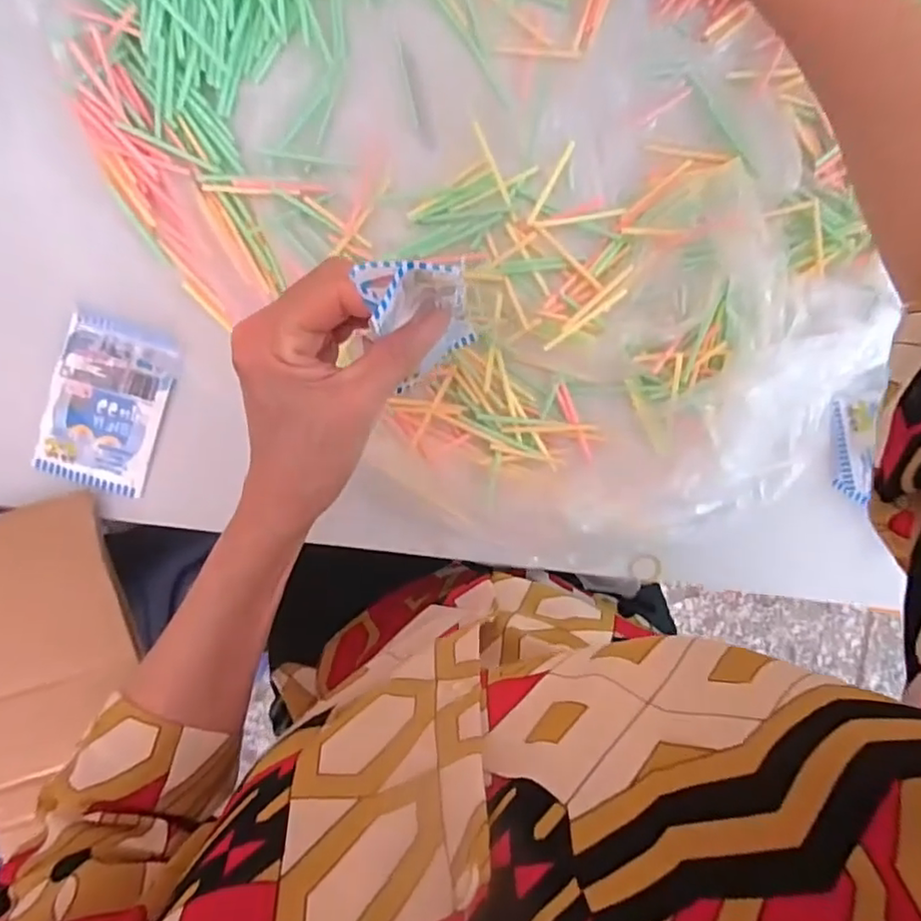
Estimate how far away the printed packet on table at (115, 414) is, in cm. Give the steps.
Edge pixels: (131, 321), (81, 485)
Physical size ≈ 10.6 cm
Size in pixels = √((131 − 81)² + (485 − 321)²) = 171 px
Focal length ≈ 620 px
Depth = focal length × physical size / size in pixels = 620 × 10.6 / 171 = 38.4 cm
